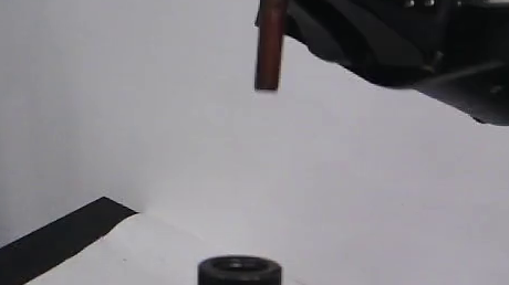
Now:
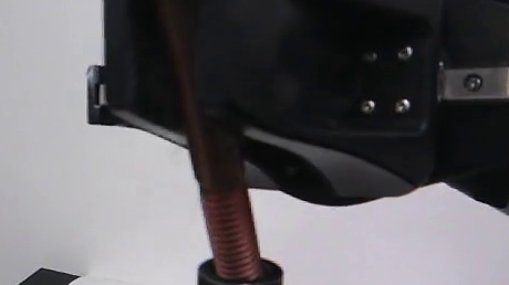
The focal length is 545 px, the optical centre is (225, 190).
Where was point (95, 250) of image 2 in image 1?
[155, 192]
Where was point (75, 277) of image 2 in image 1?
[133, 213]
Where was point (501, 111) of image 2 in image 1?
moved
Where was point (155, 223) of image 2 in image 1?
[216, 180]
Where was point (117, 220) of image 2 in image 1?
[181, 169]
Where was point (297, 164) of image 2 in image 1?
moved
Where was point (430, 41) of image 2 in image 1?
moved
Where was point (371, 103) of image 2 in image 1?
moved
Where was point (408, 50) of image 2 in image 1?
moved
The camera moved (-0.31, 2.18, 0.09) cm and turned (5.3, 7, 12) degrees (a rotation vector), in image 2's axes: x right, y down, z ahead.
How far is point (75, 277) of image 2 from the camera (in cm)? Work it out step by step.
In image 1: (133, 213)
Lens distortion: small
With the camera's turn undone = (133, 213) rotated by (-5.3, -7, -12) degrees = (74, 291)
Parallax in y = 291 - 277 = 14 px
Pixels from centre = 291 - 190 = 101 px
Depth = (focal length * move down - pixels from centre * move ahead) / parallax = (545 * 2.18 - 101 * 0.09) / 14 = (1188.1 - 9.09) / 14 = 1179.01 / 14 = 84.2 cm
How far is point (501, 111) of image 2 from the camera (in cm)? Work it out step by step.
In image 1: it moved, so can't triangulate
Estimated depth: about 12.0 cm
